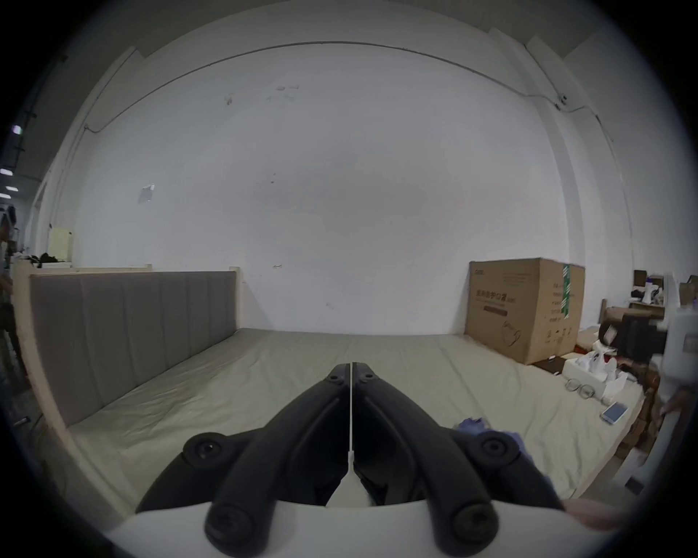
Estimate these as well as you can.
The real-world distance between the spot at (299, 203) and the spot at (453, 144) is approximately 1.11 meters.
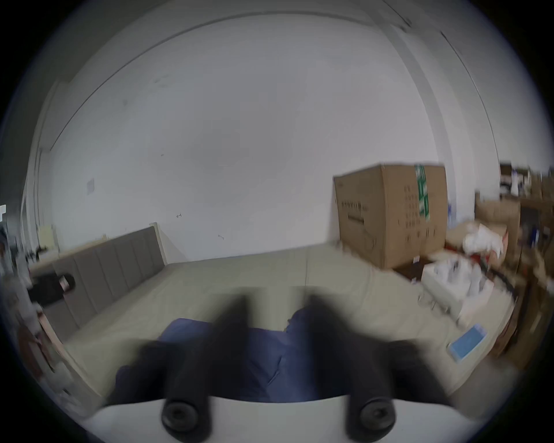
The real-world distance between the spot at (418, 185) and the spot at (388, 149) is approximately 0.78 meters.
